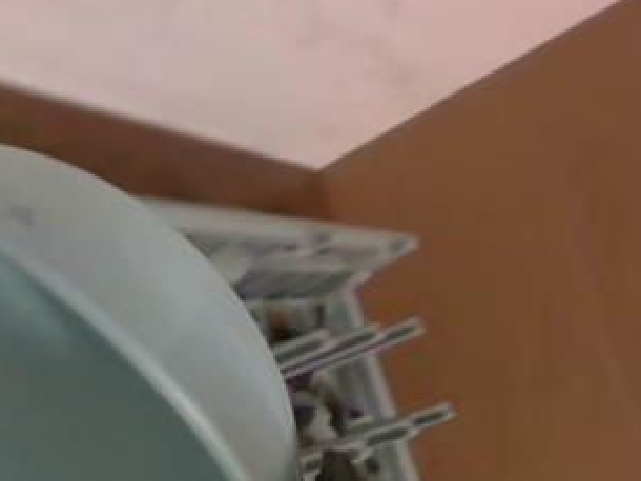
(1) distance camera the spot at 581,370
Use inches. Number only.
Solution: 18.9
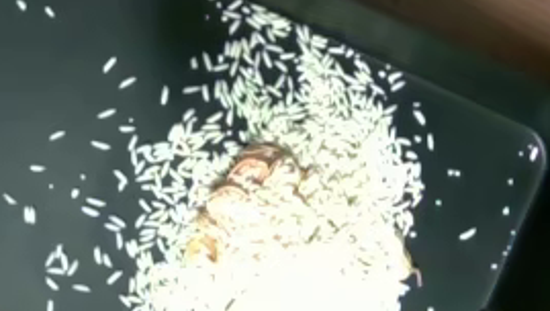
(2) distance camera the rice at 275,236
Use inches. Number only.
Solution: 10.2
